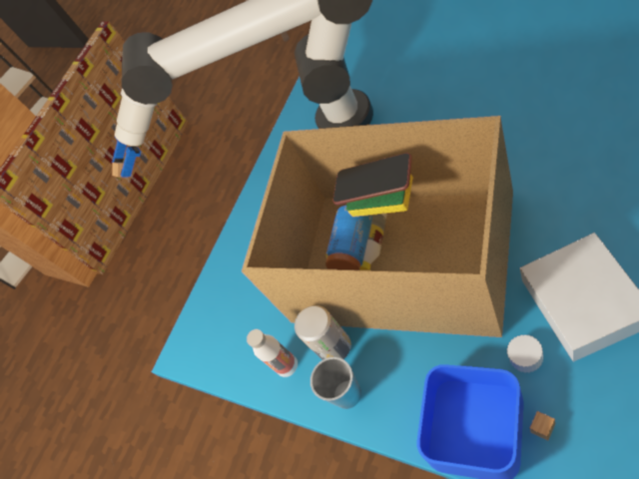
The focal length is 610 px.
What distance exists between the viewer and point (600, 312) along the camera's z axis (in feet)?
3.126

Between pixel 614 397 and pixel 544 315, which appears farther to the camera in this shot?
pixel 544 315

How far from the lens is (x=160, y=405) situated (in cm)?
205.4

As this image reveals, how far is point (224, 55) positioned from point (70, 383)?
60.00 inches

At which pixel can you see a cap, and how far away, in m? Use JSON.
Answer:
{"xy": [525, 353], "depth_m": 0.983}

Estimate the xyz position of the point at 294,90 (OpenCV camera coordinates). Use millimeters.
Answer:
(-65, -378, 1550)

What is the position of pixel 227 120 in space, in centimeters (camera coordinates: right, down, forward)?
(-40.5, -52.4, 268.2)

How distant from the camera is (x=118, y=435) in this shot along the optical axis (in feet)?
6.732

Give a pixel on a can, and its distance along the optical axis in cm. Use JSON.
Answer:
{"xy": [321, 333], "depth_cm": 102.7}

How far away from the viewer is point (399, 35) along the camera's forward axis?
1515 millimetres

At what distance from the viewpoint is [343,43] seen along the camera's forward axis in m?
1.224

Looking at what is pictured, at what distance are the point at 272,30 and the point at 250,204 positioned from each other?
0.396 m

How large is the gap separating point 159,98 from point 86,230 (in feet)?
4.004

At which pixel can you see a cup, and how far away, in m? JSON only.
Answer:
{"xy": [335, 383], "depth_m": 1.089}

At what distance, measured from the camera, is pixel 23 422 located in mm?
2223

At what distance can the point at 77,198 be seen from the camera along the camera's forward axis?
229.7 centimetres

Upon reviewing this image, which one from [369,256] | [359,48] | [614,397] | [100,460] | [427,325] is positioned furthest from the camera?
[100,460]

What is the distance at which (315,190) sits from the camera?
4.205ft

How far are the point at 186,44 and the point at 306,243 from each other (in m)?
0.466

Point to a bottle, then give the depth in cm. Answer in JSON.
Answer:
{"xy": [273, 352], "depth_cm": 106.7}

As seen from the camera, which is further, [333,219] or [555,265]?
[333,219]
